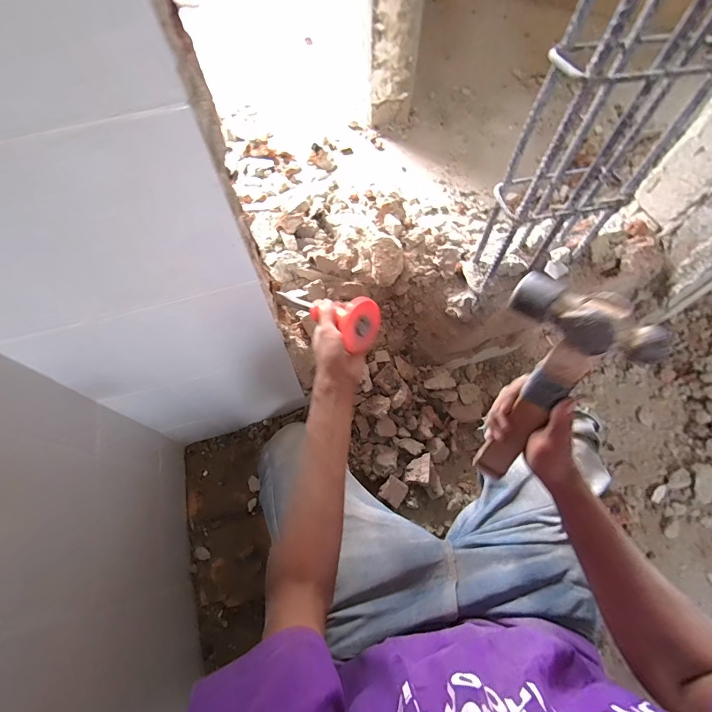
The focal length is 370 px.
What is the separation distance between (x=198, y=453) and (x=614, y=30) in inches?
37.60

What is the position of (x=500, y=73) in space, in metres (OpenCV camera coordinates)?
(0.579, -1.144, 1.505)

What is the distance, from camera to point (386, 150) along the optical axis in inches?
51.52

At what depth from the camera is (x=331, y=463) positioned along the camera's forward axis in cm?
45.2

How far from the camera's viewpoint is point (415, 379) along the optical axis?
0.850m

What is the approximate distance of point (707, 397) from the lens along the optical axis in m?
0.857

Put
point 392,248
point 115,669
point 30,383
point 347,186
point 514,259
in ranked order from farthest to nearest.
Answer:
point 347,186 → point 392,248 → point 514,259 → point 115,669 → point 30,383

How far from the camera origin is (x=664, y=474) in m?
0.825

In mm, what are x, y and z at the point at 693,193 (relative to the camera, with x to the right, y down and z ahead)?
(583, -282, 666)

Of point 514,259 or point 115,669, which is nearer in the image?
point 115,669

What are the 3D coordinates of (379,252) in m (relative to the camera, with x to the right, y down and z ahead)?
(0.044, -0.207, 0.740)

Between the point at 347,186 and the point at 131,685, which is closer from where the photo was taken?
the point at 131,685

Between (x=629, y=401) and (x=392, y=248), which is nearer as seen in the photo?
(x=392, y=248)

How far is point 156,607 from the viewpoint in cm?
62.1

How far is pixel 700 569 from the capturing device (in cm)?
76.8

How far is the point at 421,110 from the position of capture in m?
1.389

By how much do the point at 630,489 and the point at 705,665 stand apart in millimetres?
523

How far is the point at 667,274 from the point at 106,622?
3.648ft

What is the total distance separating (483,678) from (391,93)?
4.871ft

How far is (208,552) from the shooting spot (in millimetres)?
759

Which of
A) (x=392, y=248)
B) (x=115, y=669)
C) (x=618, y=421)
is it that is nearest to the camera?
(x=115, y=669)

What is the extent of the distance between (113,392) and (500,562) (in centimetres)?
62.4

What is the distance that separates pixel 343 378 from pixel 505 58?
1807 mm
